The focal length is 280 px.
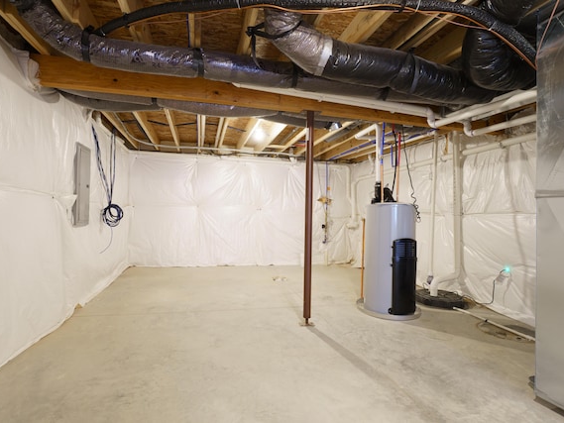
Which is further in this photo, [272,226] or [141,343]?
[272,226]

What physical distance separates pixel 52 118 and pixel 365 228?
10.7 feet

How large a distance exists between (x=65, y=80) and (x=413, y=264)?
3.46 metres

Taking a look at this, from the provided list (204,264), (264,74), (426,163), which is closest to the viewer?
(264,74)

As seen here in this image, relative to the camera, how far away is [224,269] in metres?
5.00

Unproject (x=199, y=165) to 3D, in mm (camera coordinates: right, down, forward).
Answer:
(-1579, -867, 5279)

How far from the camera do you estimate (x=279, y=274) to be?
4719mm

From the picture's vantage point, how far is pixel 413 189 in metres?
4.47

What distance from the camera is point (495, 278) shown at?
3.22 m

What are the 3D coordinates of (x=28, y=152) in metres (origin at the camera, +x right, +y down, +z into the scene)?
(-1.92, -0.45, 2.04)

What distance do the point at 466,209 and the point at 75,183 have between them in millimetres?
4525

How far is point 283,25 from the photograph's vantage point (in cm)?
155

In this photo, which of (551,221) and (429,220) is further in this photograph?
(429,220)

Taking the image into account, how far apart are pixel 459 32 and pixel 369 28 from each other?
0.71 metres

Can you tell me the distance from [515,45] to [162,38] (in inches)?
92.2

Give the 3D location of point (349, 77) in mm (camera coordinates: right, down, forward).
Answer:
(443, -886, 1874)

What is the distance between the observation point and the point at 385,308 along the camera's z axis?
2916mm

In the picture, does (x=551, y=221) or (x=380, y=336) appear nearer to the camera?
(x=551, y=221)

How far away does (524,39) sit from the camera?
5.49 feet

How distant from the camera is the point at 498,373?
1.93 meters

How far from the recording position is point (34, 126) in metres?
2.12

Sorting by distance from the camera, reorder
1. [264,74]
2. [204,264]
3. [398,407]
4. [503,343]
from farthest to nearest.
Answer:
[204,264] > [503,343] > [264,74] > [398,407]

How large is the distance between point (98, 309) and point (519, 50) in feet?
13.1
